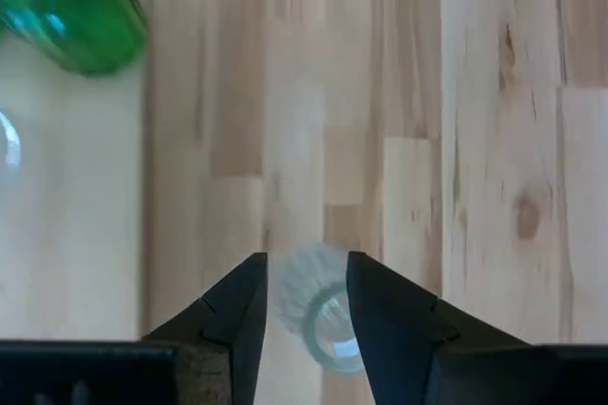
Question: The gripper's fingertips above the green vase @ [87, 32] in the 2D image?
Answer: No.

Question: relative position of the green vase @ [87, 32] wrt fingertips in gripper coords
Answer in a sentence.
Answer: The displacement from the fingertips to the green vase @ [87, 32] in the end-effector frame is 10.7 cm to the left, 7.6 cm up and 10.5 cm forward.

